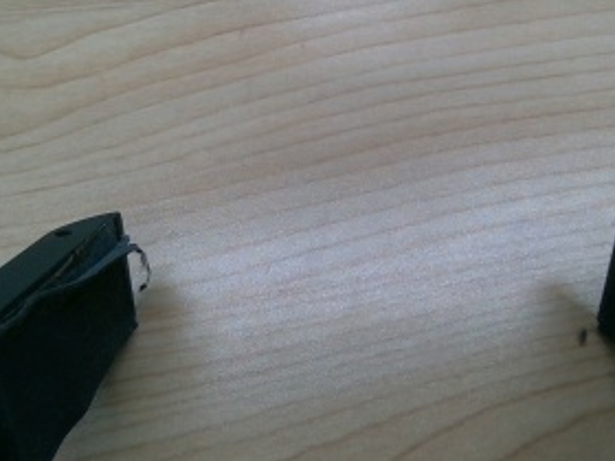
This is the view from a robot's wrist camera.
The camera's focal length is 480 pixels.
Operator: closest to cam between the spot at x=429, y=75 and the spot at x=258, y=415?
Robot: The spot at x=258, y=415.
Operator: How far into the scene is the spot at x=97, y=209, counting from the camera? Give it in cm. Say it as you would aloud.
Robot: Fourteen centimetres.
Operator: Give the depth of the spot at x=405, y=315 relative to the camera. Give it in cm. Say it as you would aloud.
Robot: Thirteen centimetres.
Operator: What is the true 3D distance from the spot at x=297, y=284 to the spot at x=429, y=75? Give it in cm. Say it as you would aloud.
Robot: Eight centimetres.
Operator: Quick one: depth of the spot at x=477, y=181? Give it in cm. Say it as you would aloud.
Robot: Fourteen centimetres.
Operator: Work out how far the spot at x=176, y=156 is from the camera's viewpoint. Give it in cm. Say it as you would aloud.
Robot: Fifteen centimetres.
